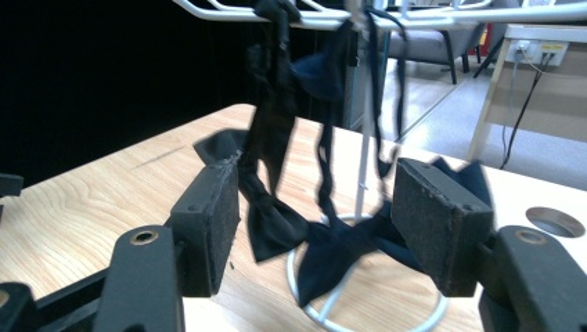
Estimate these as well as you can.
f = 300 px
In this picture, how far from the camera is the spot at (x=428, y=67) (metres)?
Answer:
3.462 m
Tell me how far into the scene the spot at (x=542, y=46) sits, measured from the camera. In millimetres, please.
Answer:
1084 mm
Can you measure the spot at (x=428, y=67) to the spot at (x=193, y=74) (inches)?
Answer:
120.5 in
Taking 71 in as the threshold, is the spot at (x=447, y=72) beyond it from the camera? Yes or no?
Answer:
yes
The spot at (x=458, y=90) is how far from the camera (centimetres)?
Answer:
268.5 cm
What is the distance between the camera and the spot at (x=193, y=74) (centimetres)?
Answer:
125.7 cm
